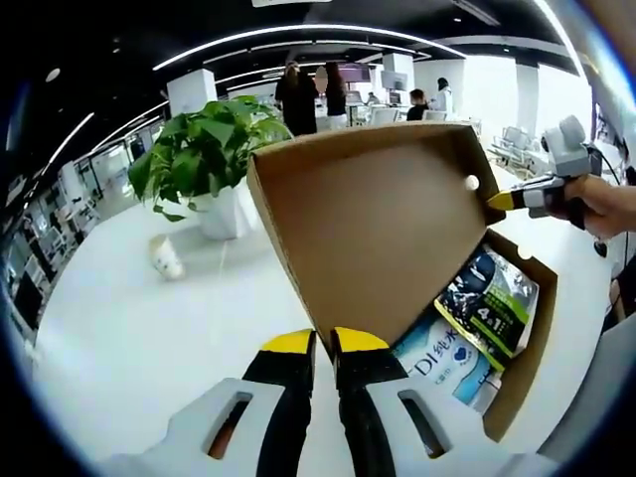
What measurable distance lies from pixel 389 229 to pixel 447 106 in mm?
3794

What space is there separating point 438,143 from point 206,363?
43.4 cm

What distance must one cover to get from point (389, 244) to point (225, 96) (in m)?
6.60

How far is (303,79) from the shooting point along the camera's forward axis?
205.7cm

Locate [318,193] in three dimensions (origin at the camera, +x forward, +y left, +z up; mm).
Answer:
(154, 5, 33)

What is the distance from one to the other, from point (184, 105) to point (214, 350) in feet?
18.35

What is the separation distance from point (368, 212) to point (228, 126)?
0.785 ft

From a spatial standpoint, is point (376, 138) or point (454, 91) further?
point (454, 91)

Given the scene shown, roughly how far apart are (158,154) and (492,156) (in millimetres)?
5055

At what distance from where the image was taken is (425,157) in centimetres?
21.1

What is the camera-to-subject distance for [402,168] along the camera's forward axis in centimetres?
19.2

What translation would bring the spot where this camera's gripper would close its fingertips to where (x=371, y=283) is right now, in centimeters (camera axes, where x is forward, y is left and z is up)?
(3.8, -3.9, 1.3)

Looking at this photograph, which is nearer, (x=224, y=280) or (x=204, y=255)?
(x=224, y=280)

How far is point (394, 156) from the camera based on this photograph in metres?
0.19

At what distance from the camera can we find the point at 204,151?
0.955 feet

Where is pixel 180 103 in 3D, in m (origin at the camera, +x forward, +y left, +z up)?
(3.345, 3.466, 3.178)

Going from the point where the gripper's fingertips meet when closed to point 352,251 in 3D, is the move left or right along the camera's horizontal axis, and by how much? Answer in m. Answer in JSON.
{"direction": "right", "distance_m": 0.023}

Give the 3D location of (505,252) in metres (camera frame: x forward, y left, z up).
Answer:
(0.232, -0.273, -0.024)

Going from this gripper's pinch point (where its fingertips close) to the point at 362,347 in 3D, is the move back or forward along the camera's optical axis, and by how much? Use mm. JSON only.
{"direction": "back", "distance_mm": 38}

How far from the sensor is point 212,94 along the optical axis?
3.80 metres

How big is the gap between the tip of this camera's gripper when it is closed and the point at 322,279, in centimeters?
3.2

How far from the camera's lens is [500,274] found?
206 mm

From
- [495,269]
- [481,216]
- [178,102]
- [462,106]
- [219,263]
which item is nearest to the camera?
[495,269]

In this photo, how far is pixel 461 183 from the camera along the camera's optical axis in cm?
23.9

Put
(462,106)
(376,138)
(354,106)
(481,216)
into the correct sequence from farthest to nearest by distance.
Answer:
(462,106), (354,106), (481,216), (376,138)

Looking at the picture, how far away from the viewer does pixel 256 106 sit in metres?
0.36
